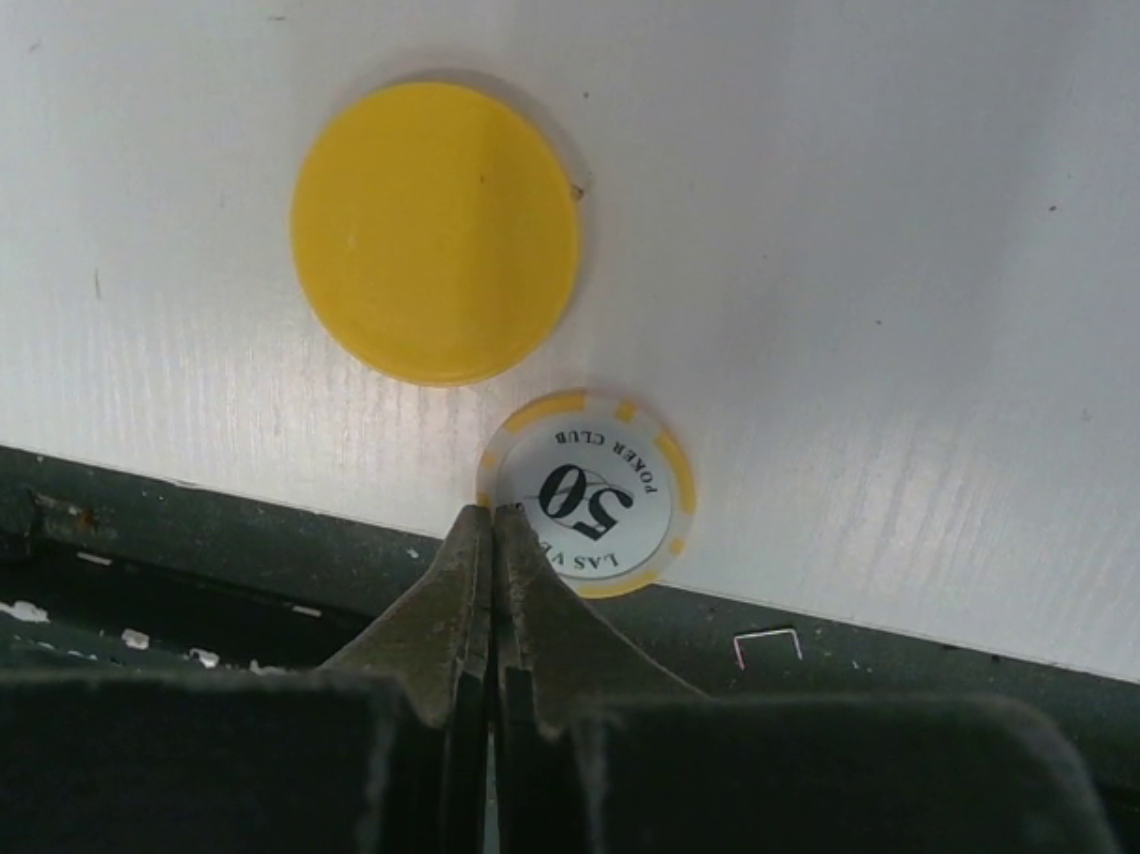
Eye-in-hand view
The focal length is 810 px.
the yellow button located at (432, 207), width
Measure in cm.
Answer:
Approximately 5.0 cm.
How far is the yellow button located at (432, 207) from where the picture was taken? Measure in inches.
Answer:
5.2 in or so.
